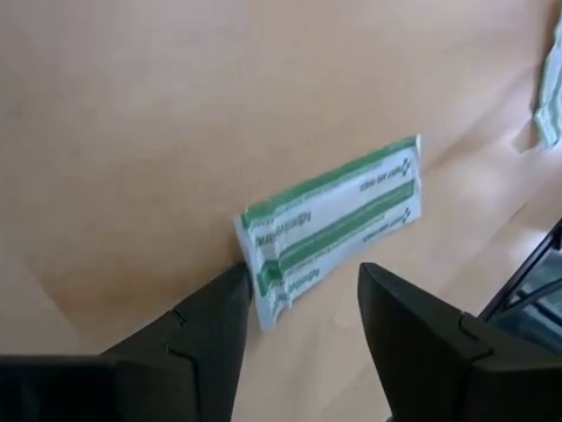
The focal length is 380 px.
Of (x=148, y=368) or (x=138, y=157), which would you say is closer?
(x=148, y=368)

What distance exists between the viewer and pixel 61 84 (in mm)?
63

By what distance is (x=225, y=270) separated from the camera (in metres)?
0.09

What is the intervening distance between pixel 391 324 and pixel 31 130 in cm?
7.8

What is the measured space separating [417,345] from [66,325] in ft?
0.22

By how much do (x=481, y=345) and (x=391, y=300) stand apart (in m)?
0.02

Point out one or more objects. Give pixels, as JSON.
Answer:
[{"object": "green-white strip sachet", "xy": [335, 223]}]

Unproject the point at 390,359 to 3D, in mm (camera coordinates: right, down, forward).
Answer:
(23, 32, 82)

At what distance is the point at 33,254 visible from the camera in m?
0.07

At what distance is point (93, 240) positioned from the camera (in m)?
0.07

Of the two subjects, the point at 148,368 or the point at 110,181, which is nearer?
the point at 148,368

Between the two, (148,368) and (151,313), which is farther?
(151,313)

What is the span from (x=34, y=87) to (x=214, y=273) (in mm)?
54

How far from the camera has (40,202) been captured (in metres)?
0.07

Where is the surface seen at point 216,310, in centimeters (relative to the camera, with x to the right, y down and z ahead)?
(-1.3, 1.9, 7.2)

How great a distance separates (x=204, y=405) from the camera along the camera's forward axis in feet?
0.21

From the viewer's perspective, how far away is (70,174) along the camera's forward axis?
0.221 feet

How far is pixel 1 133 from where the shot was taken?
0.06m
